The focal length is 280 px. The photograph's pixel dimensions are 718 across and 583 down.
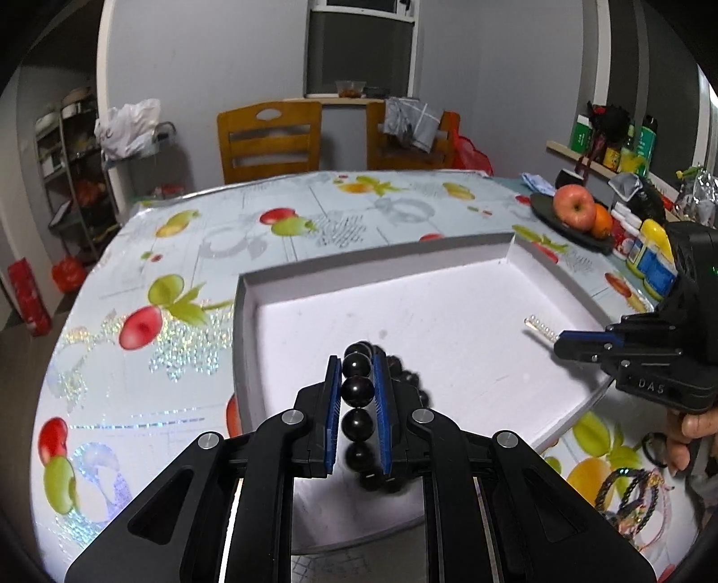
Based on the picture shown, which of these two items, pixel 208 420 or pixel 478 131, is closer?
pixel 208 420

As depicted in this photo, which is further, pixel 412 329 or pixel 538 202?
pixel 538 202

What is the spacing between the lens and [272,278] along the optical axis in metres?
0.213

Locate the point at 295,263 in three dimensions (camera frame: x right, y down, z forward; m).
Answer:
(-0.051, -0.026, 0.212)

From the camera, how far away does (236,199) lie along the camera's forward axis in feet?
1.314

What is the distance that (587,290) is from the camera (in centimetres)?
27.5

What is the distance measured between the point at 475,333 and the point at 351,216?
231 millimetres

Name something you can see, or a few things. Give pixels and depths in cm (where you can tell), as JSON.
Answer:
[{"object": "loose jewelry", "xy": [628, 493]}, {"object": "tray", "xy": [373, 265], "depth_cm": 24.0}]

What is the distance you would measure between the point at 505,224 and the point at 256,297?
383 mm

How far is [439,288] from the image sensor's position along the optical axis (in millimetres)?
252

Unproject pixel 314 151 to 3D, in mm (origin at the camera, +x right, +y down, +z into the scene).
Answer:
(-178, -570, 972)

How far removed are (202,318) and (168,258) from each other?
0.134 meters

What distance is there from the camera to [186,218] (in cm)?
35.1

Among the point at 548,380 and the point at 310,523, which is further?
the point at 548,380

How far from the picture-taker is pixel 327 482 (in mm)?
125

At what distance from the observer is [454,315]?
226mm

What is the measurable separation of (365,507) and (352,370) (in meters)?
0.078

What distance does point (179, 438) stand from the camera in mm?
132
